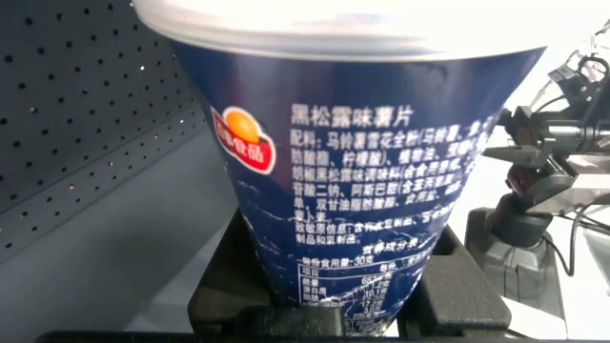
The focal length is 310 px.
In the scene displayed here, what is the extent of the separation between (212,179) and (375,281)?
1.382 ft

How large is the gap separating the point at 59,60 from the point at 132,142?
0.137 metres

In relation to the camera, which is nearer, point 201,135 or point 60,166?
point 60,166

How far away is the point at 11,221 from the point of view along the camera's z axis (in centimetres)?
30.2

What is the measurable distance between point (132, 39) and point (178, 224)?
219 mm

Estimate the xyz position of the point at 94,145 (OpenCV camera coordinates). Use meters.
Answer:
(-0.247, -0.034, 0.356)

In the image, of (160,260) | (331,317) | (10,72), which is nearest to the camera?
(331,317)

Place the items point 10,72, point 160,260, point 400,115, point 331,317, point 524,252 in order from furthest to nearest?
point 524,252 → point 160,260 → point 10,72 → point 331,317 → point 400,115

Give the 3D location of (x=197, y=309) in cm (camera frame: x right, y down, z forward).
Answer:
(-2.4, 3.0, 6.8)

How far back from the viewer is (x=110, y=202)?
1.279 feet

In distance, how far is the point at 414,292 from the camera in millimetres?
74

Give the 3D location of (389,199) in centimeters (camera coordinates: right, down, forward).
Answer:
(1.2, 0.4, 4.8)

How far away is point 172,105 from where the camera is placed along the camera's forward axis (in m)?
0.451

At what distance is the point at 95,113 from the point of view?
0.342 meters

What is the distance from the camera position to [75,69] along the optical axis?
307 mm

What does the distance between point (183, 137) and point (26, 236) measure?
23.8cm

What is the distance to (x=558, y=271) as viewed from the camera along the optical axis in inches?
19.26

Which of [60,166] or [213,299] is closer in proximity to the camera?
[213,299]

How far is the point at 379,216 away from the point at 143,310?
13.03 inches

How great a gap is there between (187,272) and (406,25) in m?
0.363

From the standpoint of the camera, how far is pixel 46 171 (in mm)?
316

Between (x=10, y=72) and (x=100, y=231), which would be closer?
(x=10, y=72)

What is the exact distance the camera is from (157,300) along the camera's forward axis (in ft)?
1.022
